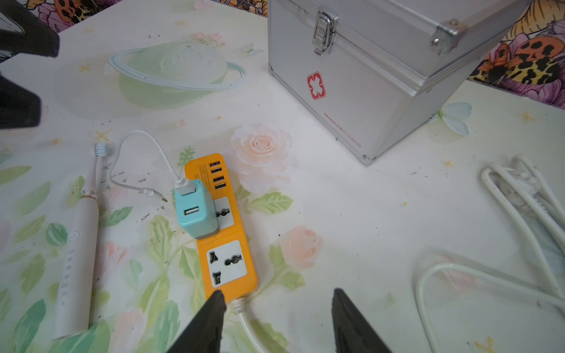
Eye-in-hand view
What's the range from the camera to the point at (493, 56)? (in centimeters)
About 37.5 cm
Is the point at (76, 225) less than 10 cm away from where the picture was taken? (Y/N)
N
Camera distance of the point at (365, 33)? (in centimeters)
About 19.7 cm
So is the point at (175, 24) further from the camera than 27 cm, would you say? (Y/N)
Y
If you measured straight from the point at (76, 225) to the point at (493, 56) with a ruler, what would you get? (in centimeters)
About 70.2 cm
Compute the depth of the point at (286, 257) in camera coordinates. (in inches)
About 8.8 in
